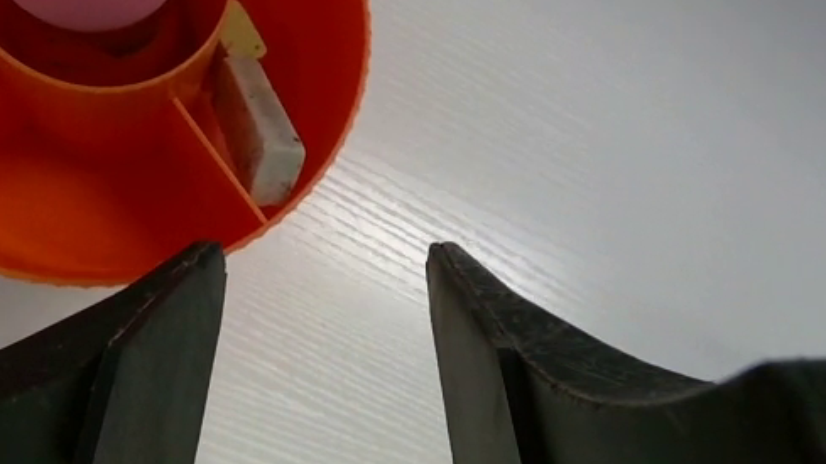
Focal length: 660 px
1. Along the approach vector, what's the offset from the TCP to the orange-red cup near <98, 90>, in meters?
Roughly 0.029 meters
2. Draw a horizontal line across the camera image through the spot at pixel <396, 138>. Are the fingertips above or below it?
Below
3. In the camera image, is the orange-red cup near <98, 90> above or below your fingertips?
Above
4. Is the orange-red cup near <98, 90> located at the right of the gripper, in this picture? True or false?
False
